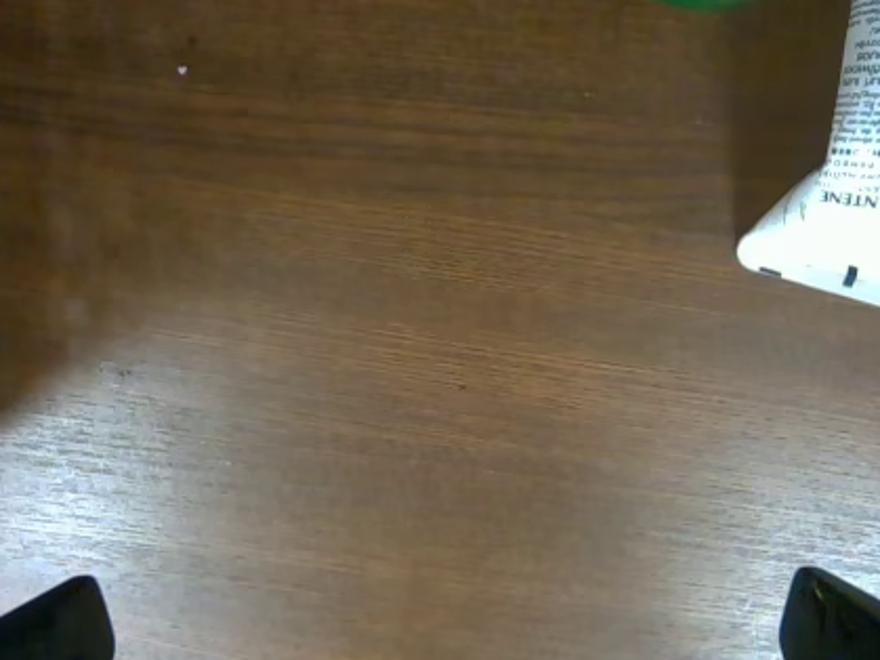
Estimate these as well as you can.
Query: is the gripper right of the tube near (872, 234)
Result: No
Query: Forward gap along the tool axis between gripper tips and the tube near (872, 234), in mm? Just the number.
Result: 131
